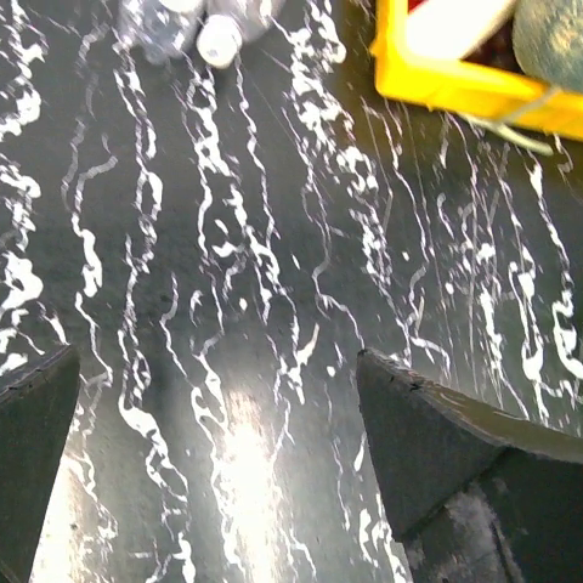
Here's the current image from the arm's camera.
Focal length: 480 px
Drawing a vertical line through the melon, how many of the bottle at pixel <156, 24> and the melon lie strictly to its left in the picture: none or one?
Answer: One
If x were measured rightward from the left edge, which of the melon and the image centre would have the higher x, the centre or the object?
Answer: The object
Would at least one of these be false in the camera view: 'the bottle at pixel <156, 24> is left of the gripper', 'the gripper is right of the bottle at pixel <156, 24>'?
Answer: No
